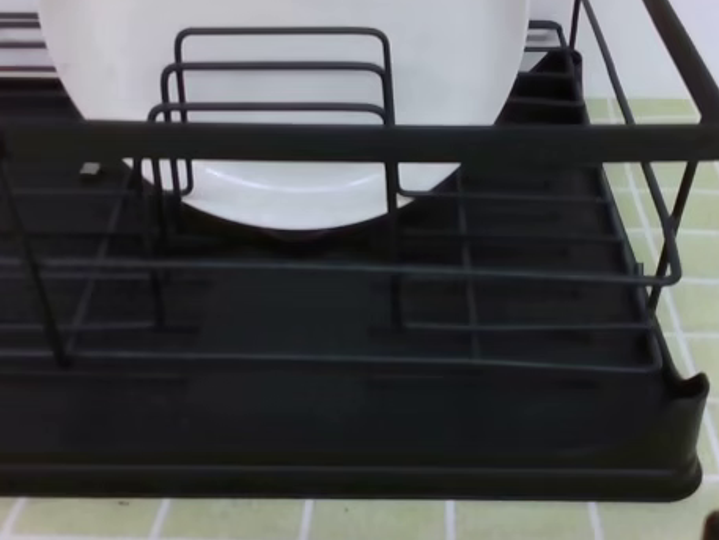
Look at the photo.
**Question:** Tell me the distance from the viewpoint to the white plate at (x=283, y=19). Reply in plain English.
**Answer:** 43.6 cm, roughly.

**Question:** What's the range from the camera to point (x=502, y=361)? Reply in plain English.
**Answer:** The camera is 35.9 cm from point (x=502, y=361).

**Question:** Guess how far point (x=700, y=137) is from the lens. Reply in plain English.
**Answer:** I'd say 27.2 cm.

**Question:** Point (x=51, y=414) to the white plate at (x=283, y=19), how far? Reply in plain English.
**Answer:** Around 20.3 cm.

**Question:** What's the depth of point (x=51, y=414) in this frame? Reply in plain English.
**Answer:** 34.2 cm from the camera.

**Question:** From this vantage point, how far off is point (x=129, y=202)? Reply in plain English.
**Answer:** About 45.6 cm from the camera.

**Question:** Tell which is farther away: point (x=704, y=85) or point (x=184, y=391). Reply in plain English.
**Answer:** That's point (x=184, y=391).

